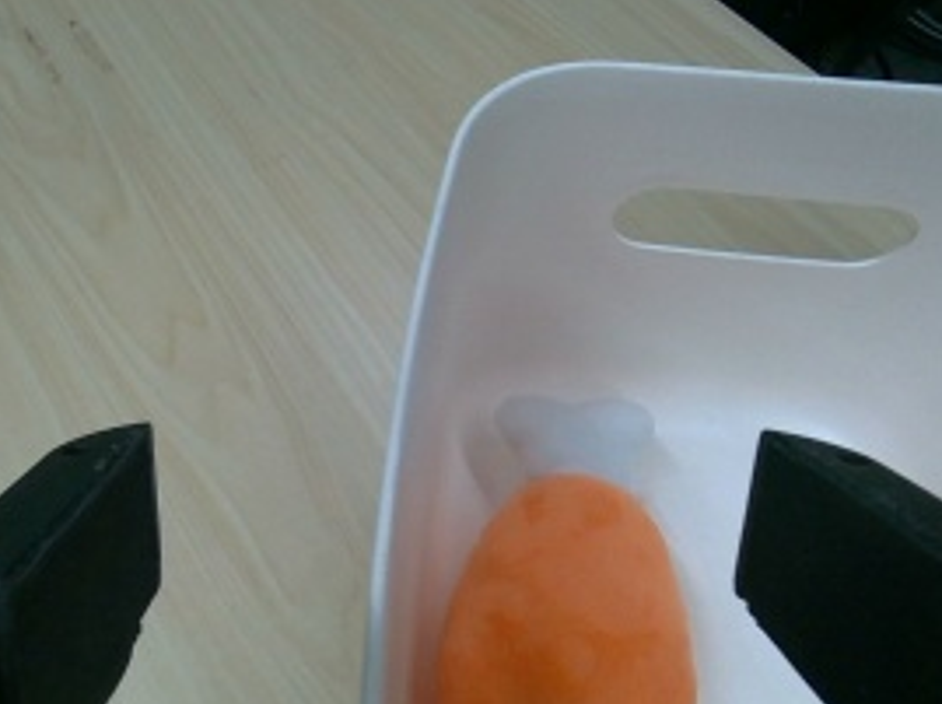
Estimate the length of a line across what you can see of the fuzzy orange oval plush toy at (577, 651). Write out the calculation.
Real size ≈ 8.0 cm
Edge pixels: (439, 651), (691, 651)
Size in pixels = 691 - 439 = 252 px
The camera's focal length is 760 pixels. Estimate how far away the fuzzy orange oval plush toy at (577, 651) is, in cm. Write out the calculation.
Distance = focal length × real size / size in pixels = 760 × 8.0 / 252 = 24.1 cm
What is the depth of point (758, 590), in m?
0.09
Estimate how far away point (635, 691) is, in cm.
22.8
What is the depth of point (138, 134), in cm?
37.8
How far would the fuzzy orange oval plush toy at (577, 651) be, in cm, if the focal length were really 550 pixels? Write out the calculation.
Distance = focal length × real size / size in pixels = 550 × 8.0 / 252 = 17.5 cm
